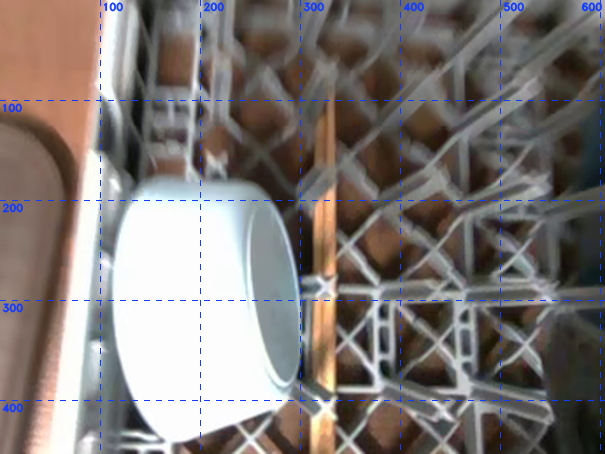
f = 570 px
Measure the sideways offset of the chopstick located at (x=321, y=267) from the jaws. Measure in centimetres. 3.1cm right.
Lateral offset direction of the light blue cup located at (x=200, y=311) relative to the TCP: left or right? Left.
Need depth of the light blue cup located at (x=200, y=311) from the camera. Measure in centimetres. 22.0cm.
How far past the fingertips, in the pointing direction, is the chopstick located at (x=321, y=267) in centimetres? 19.4cm.
